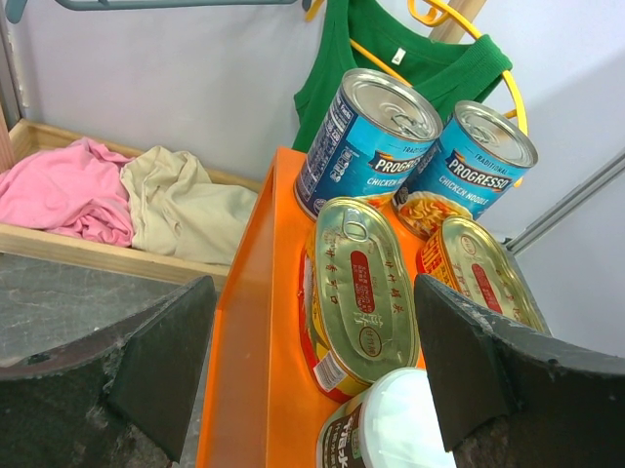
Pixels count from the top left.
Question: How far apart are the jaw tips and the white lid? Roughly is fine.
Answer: 82 millimeters

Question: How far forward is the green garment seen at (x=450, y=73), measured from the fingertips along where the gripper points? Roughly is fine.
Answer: 293 millimeters

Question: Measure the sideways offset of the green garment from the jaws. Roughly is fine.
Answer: right: 141 millimeters

